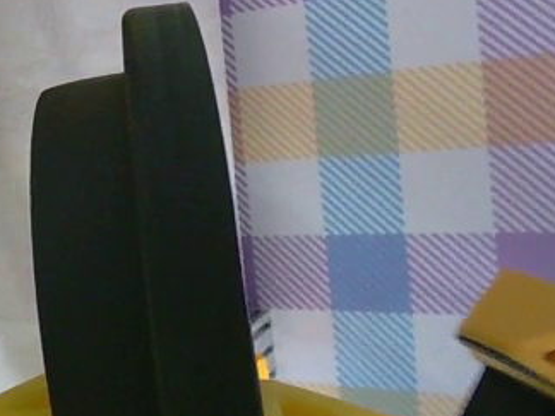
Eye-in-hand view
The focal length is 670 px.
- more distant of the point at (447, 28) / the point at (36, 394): The point at (447, 28).
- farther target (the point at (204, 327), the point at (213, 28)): The point at (213, 28).
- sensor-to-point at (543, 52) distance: 68.4 centimeters.
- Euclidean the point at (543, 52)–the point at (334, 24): 20.7 centimeters.
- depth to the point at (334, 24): 74.3 centimeters.
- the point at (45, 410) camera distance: 7.7 centimeters.
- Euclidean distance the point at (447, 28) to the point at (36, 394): 69.0 centimeters.
